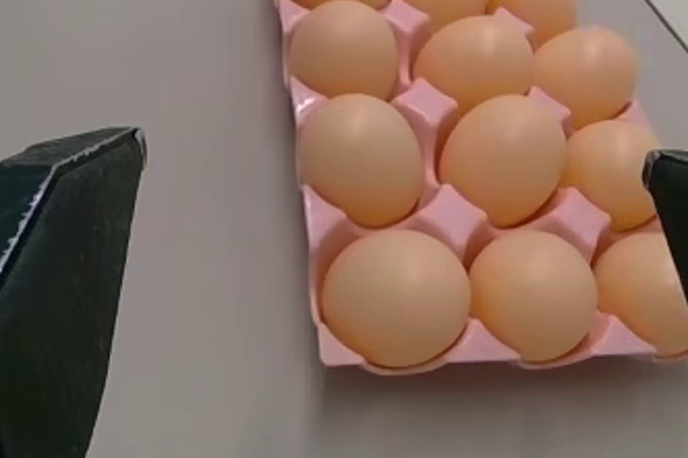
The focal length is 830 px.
estimated depth of the eggs at (396,295):
23 centimetres
the eggs at (396,295) real width:
4 centimetres
